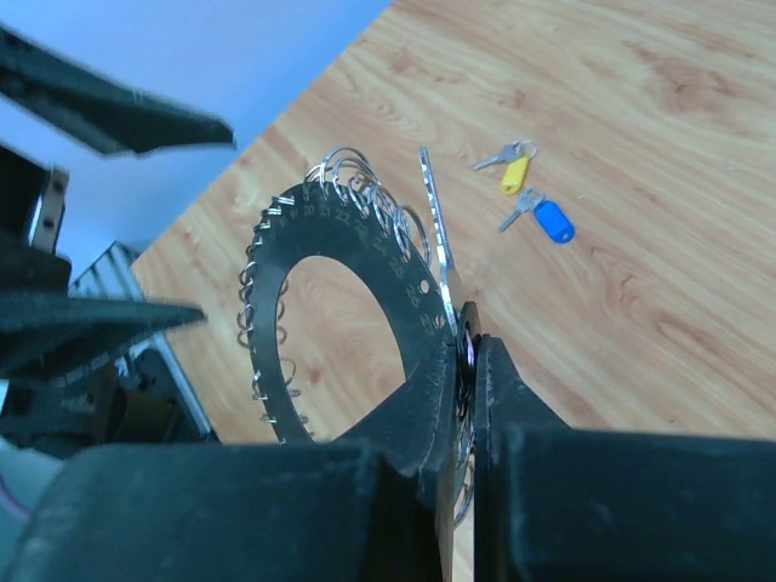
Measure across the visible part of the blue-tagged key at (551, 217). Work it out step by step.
Physical size ≈ 4.5 cm
Edges: (539, 203), (569, 240)
Apparent size = √((569 − 539)² + (240 − 203)²) = 48 px
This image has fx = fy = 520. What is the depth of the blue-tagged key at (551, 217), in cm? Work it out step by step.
Distance from the camera = focal length × physical size / apparent size = 520 × 4.5 / 48 = 48.8 cm
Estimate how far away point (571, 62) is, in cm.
54.4
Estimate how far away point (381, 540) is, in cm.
4.0
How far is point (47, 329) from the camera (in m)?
0.198
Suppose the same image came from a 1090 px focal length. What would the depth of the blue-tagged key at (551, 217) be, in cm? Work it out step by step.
Distance from the camera = focal length × physical size / apparent size = 1090 × 4.5 / 48 = 102.2 cm
